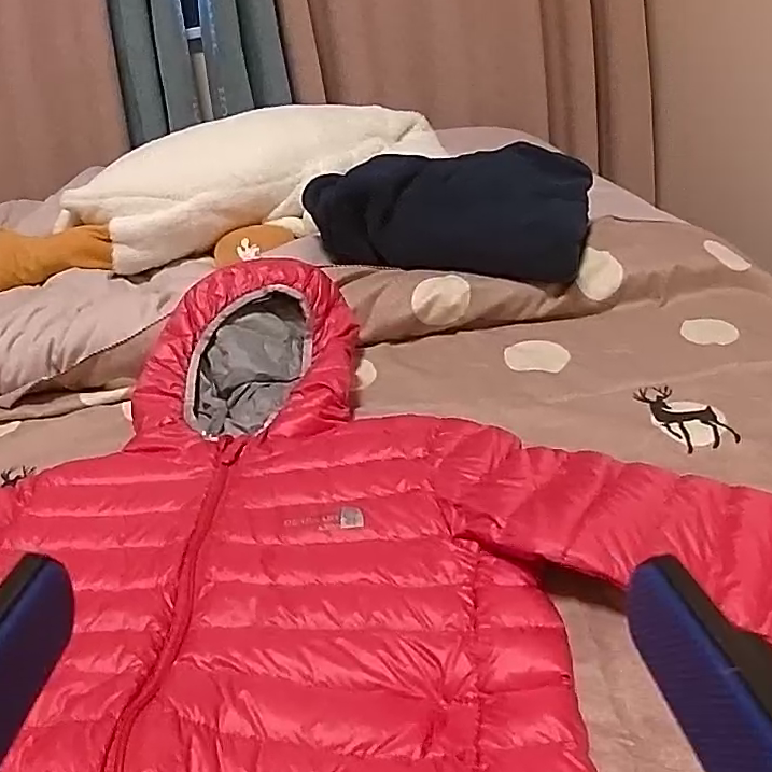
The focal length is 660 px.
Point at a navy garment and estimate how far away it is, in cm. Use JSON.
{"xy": [507, 210], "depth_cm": 66.2}
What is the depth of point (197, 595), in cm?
36.0
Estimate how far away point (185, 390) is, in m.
0.573
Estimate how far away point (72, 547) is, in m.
0.417
